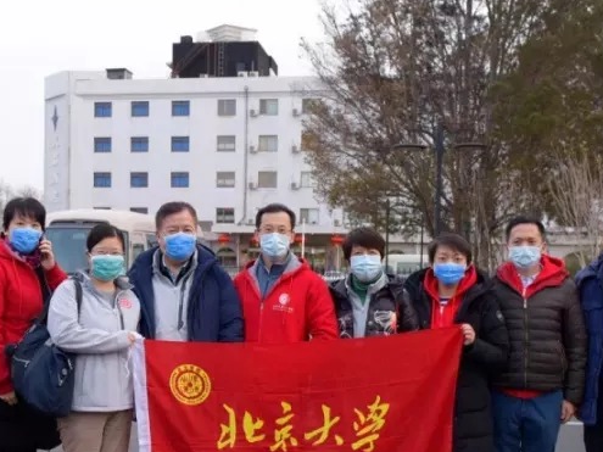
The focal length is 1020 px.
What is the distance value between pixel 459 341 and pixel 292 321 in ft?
2.99

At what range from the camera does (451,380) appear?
5489 millimetres

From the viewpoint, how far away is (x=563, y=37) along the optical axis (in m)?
26.6

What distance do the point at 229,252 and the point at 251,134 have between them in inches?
383

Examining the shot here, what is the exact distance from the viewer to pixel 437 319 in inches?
222

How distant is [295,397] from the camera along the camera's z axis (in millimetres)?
5520

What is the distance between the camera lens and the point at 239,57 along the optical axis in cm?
7302

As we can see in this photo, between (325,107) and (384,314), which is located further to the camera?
(325,107)

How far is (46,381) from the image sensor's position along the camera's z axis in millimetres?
5105

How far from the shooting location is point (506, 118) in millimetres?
26793

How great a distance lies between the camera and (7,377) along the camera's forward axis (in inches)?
211

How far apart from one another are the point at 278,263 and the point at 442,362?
105 cm

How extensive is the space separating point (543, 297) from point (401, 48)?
21718 mm

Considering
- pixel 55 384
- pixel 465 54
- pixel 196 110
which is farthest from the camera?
pixel 196 110

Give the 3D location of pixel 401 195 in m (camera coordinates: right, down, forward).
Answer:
(2.72, -0.82, 28.22)

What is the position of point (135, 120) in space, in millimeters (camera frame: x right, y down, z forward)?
(-11324, -7205, 70093)

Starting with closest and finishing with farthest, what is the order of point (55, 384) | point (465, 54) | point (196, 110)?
point (55, 384)
point (465, 54)
point (196, 110)

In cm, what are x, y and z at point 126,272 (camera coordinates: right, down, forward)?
(-96, 25, 554)

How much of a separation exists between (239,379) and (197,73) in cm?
6987

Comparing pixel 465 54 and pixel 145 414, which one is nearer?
pixel 145 414

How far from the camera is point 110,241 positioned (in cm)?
543

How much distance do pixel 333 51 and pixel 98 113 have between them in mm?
45694

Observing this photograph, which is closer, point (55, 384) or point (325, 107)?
point (55, 384)
